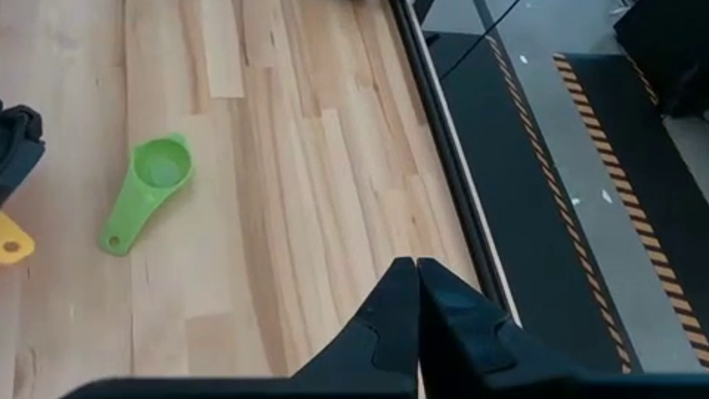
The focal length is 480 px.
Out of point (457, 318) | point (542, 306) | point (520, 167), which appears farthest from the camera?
point (520, 167)

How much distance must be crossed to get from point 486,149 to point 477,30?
0.631m

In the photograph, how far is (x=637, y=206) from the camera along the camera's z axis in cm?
193.0

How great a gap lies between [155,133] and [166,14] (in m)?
0.189

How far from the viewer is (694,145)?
2224 millimetres

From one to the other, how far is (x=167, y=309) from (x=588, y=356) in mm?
1497

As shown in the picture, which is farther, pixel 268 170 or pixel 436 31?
pixel 436 31

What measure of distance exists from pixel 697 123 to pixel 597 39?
647 mm

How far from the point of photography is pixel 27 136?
0.348 m

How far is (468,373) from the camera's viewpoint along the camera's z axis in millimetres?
66

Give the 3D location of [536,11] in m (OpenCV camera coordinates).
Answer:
(0.903, -0.931, 2.327)

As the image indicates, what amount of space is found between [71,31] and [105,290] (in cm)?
32.7

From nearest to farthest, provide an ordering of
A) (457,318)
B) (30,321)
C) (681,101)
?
(457,318), (30,321), (681,101)

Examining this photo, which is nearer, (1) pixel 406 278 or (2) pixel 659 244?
(1) pixel 406 278

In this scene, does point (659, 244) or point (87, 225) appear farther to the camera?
point (659, 244)

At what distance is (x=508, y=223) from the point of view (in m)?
1.702

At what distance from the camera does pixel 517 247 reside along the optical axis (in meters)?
1.667

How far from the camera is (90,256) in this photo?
0.483m

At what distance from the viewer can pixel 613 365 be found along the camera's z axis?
5.145 feet

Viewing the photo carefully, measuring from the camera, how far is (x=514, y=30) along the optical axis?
220.9cm

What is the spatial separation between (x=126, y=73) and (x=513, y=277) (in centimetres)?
136.8

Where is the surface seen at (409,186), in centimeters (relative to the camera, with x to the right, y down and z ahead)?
(7.3, -1.6, 62.8)

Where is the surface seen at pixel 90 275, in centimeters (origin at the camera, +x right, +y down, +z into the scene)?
(-25.4, 7.3, 47.4)
